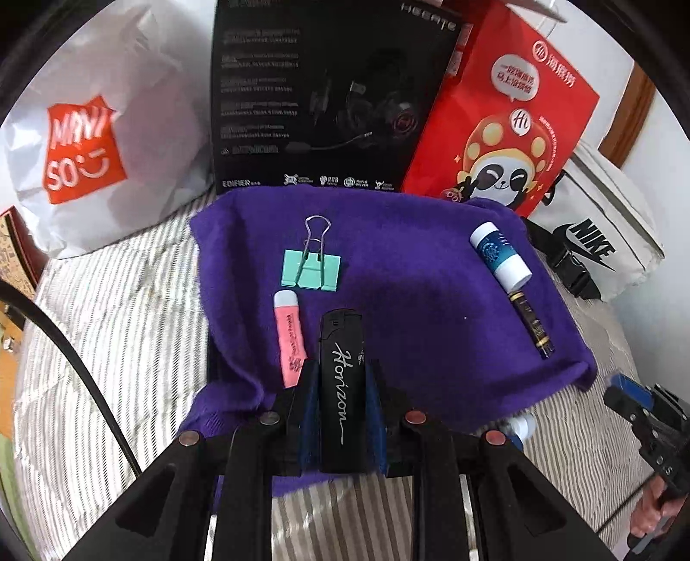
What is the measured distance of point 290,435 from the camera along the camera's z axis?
7.1cm

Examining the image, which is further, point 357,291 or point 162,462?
point 357,291

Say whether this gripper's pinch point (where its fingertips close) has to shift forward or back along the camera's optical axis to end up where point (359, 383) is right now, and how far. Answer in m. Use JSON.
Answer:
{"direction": "back", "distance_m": 0.018}

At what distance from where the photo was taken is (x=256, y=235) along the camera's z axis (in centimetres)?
20.5

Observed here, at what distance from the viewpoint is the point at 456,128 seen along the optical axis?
0.208 metres

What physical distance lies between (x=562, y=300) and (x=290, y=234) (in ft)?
0.956

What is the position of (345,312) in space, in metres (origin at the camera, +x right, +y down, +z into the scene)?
(0.002, 0.006, 0.132)

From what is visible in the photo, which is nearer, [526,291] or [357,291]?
[357,291]

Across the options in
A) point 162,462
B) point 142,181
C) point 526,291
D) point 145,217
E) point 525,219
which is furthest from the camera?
point 525,219

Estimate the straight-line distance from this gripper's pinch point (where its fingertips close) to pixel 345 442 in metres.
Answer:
0.039

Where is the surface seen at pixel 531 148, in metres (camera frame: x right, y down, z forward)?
(0.230, -0.183, 0.219)

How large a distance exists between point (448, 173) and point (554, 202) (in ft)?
0.708

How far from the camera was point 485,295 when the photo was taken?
0.235 metres

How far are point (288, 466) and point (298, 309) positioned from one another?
122 mm

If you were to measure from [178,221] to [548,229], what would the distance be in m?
0.505

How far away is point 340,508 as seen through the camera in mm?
124

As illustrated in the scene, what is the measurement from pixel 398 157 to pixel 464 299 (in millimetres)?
161

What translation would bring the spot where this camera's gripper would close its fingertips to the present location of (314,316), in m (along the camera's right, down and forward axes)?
(-0.019, -0.023, 0.057)

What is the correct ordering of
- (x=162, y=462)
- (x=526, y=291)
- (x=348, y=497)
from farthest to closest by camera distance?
(x=526, y=291) → (x=348, y=497) → (x=162, y=462)

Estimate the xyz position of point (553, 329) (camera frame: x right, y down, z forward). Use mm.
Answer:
(231, 33, 218)

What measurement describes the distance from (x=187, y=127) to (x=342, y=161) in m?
0.157

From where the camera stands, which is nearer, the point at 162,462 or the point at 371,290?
the point at 162,462

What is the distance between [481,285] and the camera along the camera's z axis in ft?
0.790

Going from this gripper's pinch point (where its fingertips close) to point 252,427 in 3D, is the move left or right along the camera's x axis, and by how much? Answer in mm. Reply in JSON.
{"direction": "left", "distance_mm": 26}

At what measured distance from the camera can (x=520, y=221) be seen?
266mm

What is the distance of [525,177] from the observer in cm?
25.8

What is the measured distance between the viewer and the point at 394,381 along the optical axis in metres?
0.172
